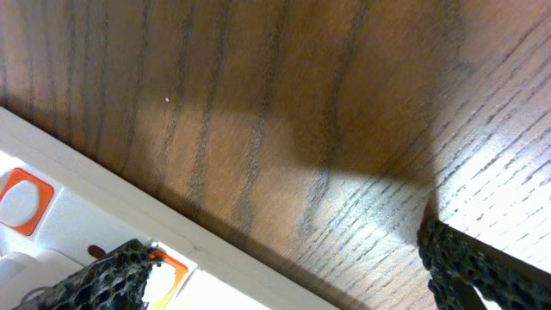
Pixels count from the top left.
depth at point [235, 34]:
7.9 cm
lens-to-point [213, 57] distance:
8.3 cm
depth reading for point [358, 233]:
10.0 cm
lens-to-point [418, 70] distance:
7.4 cm
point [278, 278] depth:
11.0 cm
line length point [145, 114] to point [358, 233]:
8.6 cm
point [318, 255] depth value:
10.7 cm
